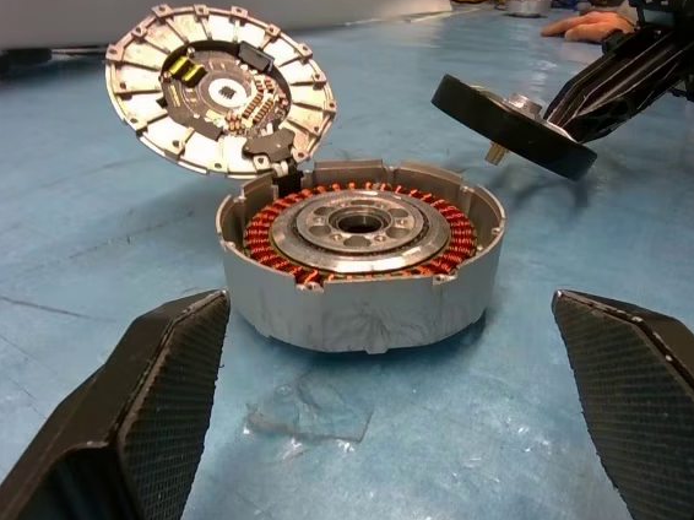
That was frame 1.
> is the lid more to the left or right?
left
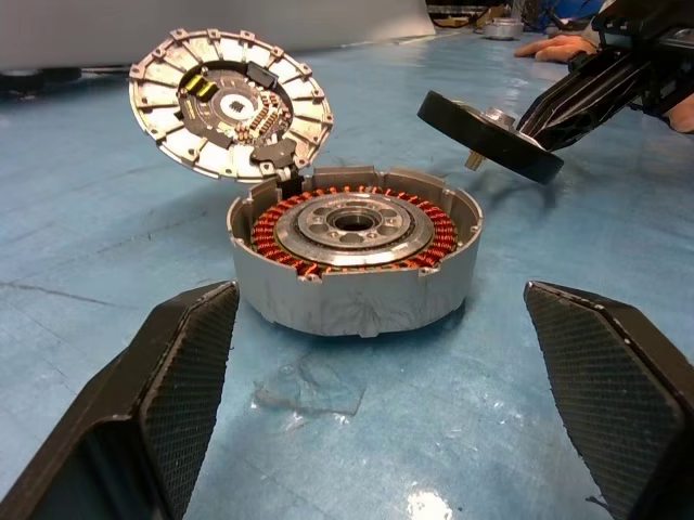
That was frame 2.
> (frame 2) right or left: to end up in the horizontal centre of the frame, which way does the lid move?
right
